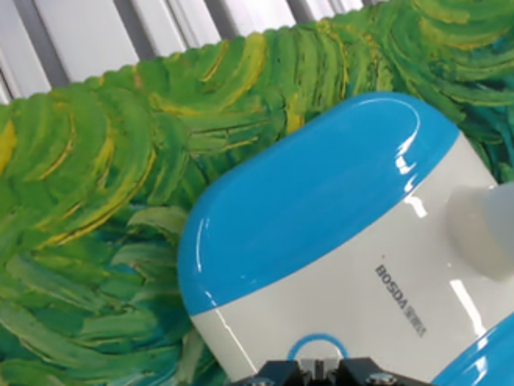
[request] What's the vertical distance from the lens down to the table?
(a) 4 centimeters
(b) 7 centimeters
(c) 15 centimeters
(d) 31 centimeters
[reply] (d) 31 centimeters
